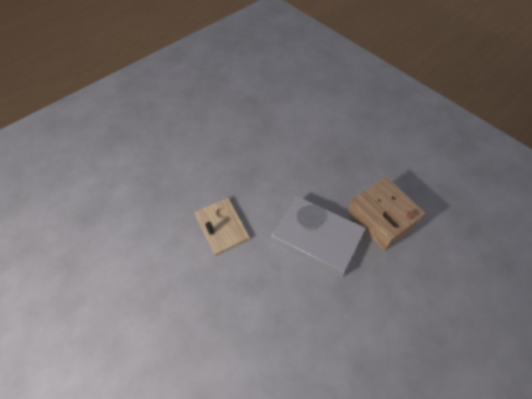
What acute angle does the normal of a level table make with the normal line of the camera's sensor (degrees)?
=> 32
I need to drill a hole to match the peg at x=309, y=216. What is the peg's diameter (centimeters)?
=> 4
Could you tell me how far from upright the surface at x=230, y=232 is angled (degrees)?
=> 90
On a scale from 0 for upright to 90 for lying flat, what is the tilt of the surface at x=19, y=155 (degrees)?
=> 90
